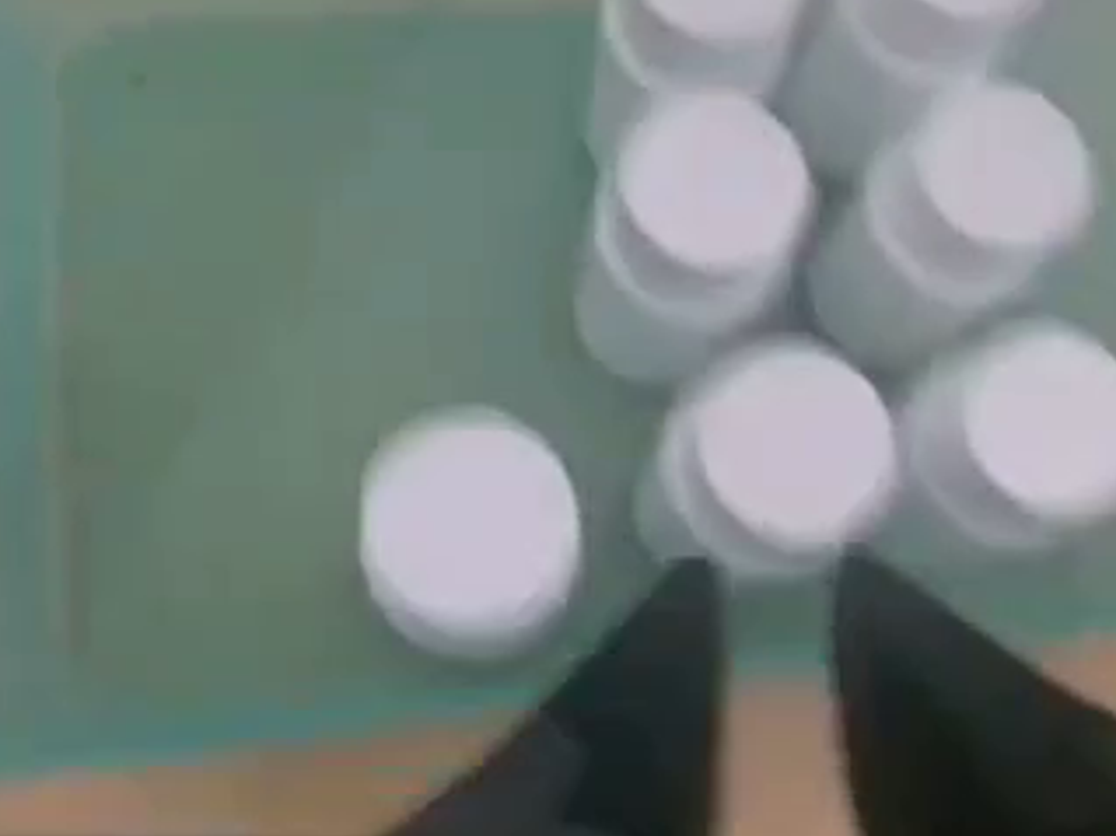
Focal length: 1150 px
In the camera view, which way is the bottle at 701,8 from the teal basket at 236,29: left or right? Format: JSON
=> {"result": "right"}
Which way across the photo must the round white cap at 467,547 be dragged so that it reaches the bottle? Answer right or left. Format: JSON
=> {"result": "right"}
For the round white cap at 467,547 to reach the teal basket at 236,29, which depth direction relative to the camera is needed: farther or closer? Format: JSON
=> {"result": "farther"}
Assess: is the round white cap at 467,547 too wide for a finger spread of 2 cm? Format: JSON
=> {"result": true}
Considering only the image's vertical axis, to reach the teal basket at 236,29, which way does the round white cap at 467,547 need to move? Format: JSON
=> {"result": "up"}
